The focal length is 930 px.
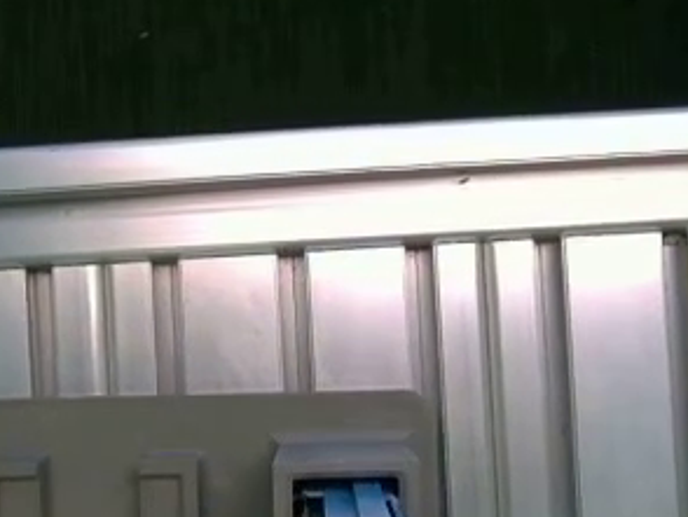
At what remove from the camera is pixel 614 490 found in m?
0.286

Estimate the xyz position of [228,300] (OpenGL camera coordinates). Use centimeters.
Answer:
(-3.6, -1.3, -28.7)

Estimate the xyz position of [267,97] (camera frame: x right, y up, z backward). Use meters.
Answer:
(-0.091, 0.191, -1.105)

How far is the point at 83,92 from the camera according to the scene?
1101 millimetres

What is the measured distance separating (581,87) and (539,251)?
877 mm

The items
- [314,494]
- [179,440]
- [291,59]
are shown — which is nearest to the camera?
[314,494]

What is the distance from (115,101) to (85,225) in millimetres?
855

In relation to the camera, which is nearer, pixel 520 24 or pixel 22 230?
pixel 22 230

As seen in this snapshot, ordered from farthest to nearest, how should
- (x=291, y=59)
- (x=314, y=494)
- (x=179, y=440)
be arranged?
1. (x=291, y=59)
2. (x=179, y=440)
3. (x=314, y=494)

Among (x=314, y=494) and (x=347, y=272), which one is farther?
(x=347, y=272)

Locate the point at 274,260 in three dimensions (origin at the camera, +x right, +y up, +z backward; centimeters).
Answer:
(-2.2, -0.1, -28.8)

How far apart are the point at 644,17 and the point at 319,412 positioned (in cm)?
98.1

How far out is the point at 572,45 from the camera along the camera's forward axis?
112.0 centimetres

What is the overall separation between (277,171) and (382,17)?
0.869 meters

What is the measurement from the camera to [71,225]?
0.942 feet

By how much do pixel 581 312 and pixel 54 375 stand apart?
0.165m

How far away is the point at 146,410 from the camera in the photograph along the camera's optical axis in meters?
0.276

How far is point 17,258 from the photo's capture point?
286 millimetres

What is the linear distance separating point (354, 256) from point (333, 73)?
2.785ft

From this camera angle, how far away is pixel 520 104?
3.652 feet

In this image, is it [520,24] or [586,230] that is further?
[520,24]

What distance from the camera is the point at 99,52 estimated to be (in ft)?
3.625

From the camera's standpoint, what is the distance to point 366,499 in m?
0.225
